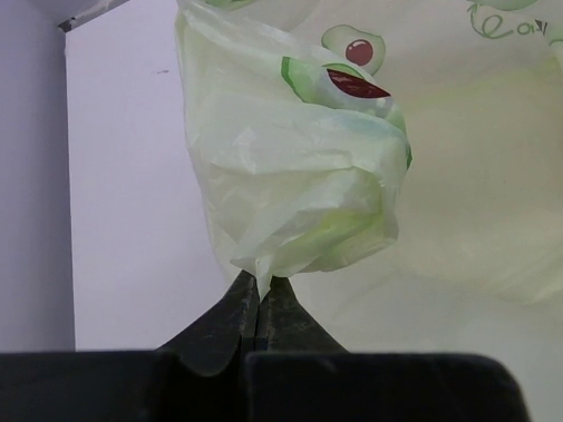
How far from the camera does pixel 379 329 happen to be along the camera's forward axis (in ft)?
1.001

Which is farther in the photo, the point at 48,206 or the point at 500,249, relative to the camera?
the point at 48,206

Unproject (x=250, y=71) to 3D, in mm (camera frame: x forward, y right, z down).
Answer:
(148, -10, -47)

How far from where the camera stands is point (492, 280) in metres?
0.290

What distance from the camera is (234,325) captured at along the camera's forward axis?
9.1 cm

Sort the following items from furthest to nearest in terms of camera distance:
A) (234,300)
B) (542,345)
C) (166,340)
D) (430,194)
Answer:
(166,340) → (430,194) → (542,345) → (234,300)

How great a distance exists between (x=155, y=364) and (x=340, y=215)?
88 mm

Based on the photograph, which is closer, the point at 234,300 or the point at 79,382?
the point at 79,382

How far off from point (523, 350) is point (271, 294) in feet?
0.758

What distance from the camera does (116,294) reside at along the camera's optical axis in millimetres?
393

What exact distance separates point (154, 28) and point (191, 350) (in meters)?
0.509

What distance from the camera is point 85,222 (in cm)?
43.6

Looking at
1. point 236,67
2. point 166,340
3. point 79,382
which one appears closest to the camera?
point 79,382

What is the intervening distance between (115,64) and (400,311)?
1.379ft

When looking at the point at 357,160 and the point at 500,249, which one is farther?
the point at 500,249

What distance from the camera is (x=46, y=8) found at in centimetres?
57.7

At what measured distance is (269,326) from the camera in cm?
9.1

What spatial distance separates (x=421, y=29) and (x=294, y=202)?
28.8 cm

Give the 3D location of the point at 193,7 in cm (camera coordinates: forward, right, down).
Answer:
(15.7, -3.1, -7.3)

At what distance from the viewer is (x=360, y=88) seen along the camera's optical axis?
0.437ft

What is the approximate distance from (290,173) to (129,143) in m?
0.374

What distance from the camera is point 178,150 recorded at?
0.429 meters

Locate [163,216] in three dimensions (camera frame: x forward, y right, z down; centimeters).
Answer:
(40.7, -11.0, 0.5)
